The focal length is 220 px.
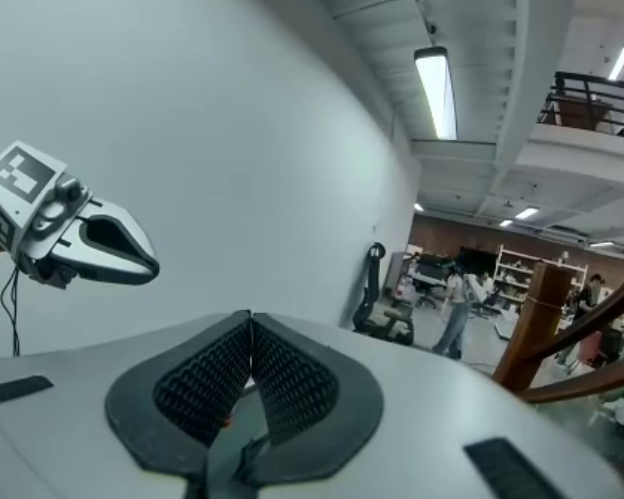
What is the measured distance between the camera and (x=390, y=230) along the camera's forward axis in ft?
9.239

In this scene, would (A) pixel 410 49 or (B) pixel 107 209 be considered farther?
(A) pixel 410 49

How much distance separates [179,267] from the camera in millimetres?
755

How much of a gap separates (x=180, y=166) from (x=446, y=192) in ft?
18.297

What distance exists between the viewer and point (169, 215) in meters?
0.659

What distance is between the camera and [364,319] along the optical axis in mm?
2121

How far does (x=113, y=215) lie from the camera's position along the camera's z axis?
188mm

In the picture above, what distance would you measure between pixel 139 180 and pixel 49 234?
0.531 metres

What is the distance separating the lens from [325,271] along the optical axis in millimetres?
1692

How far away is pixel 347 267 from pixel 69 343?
1.878 m

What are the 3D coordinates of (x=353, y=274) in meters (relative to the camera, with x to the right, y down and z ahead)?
(0.386, 0.236, 2.175)

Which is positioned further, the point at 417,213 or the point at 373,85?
the point at 417,213

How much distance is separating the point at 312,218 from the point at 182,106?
94.2 cm

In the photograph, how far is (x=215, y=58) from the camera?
1.900 ft

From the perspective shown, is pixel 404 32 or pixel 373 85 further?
pixel 373 85

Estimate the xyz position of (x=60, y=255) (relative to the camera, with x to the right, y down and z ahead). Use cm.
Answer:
(-23.4, 2.0, 13.5)

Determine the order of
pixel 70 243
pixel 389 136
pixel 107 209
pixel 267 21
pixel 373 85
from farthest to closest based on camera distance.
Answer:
pixel 389 136
pixel 373 85
pixel 267 21
pixel 107 209
pixel 70 243

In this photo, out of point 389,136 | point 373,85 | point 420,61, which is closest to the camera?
point 420,61

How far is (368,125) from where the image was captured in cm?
167.3

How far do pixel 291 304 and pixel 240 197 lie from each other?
82.1 cm

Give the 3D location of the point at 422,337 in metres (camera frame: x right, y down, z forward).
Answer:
(1.776, 1.419, 3.608)

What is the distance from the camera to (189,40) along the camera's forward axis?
0.481 m

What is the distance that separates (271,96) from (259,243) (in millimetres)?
694
